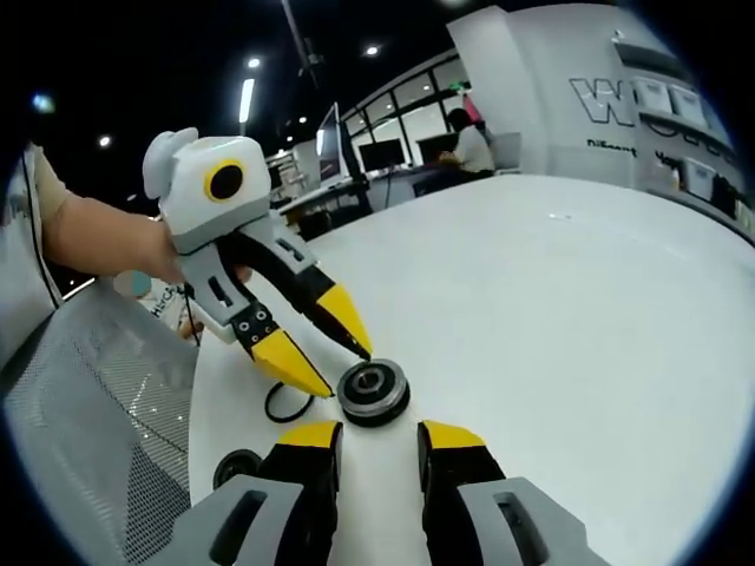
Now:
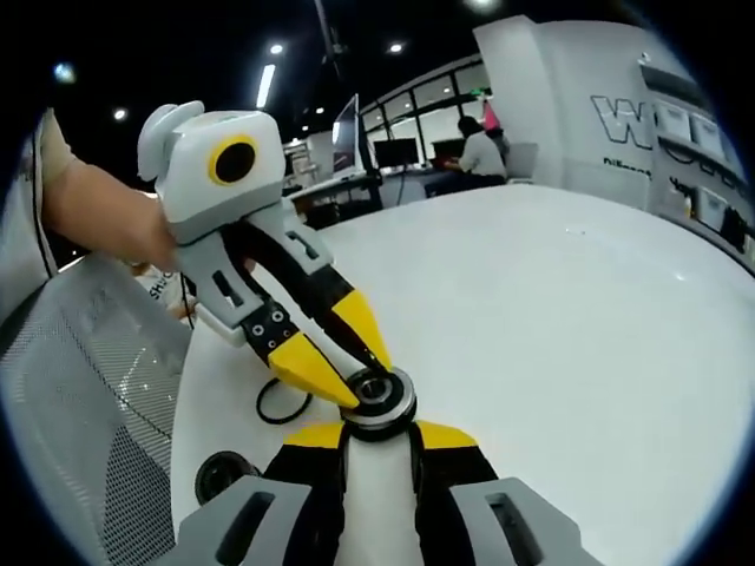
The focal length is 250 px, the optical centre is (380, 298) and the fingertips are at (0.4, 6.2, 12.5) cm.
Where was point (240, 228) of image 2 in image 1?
[234, 238]
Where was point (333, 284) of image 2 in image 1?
[317, 281]
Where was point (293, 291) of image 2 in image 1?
[284, 291]
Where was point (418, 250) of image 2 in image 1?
[406, 250]
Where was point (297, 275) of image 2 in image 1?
[287, 276]
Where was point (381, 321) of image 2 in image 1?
[362, 310]
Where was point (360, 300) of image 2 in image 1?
[341, 292]
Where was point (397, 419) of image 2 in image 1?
[390, 406]
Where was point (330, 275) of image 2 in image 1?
[315, 273]
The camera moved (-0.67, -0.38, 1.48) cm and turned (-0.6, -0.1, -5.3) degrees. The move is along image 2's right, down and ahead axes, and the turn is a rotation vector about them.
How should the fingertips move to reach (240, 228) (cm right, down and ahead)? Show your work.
Match in image 1: (234, 238)
Lens distortion: too large to triangulate
Depth ≈ 13.2 cm
Right of the camera ≈ -8.7 cm
Down from the camera ≈ -4.3 cm
From the fingertips = (right, down, depth) - fingertips = (-8.7, -4.3, 13.2) - (0.4, 6.2, 12.5) = (-9.1, -10.5, 0.7) cm
Would closing now pinch that exact spot? no
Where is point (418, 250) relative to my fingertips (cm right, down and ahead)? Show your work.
Match in image 1: (406, 250)
Lens distortion: small
Without the rotation = (406, 250) rotated by (0.6, 0.1, 5.3) degrees = (411, 250)
Shift in x = 411 - 418 = -7 px, too small to triangulate
Depth ≈ 34.2 cm
Right of the camera = (x - centre x) · depth / focal length = (418 - 380) · 34.2 / 250 = 5.2 cm
Down from the camera = (y - centre y) · depth / focal length = (250 - 298) · 34.2 / 250 = -6.6 cm
From the fingertips = (right, down, depth) - fingertips = (5.2, -6.6, 34.2) - (0.4, 6.2, 12.5) = (4.8, -12.8, 21.7) cm
Would closing now pinch that exact spot? no
